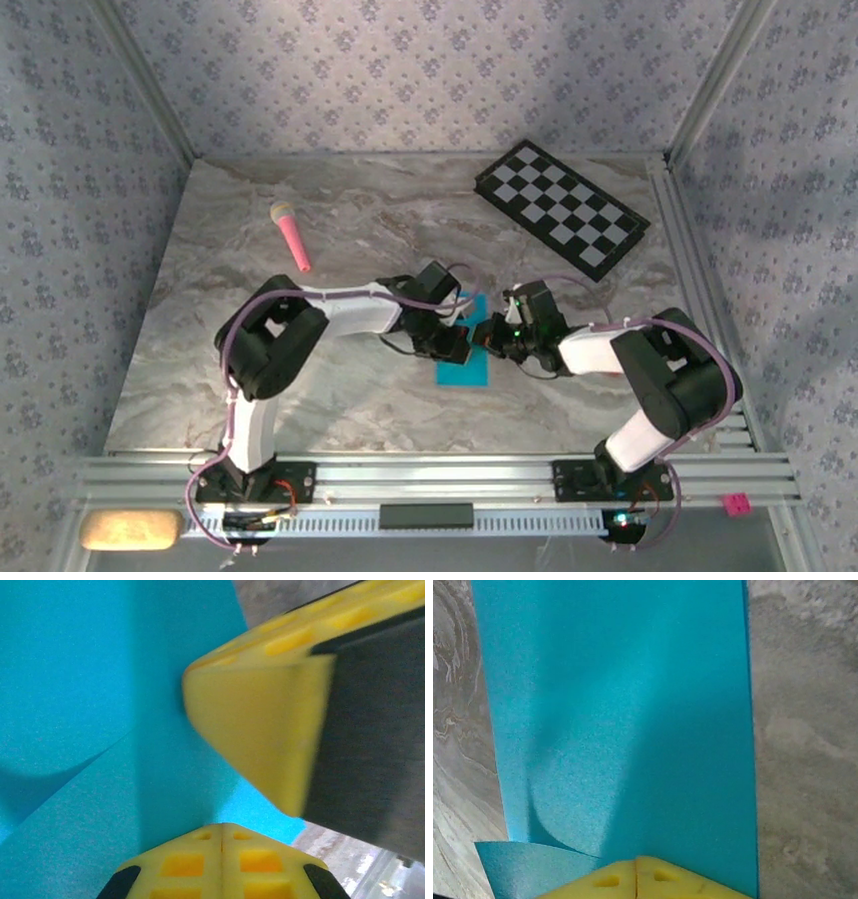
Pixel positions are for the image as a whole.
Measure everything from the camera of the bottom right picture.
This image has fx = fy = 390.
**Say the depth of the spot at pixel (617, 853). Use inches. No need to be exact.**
The depth is 4 in.

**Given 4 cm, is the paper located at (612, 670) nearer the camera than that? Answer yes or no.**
No

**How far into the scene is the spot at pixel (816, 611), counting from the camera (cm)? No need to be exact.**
6 cm, roughly.

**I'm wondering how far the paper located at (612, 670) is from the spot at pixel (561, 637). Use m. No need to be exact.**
0.02 m

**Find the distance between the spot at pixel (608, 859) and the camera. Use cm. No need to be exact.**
Close to 11 cm.

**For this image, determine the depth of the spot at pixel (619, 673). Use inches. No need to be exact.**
Roughly 4 in from the viewpoint.

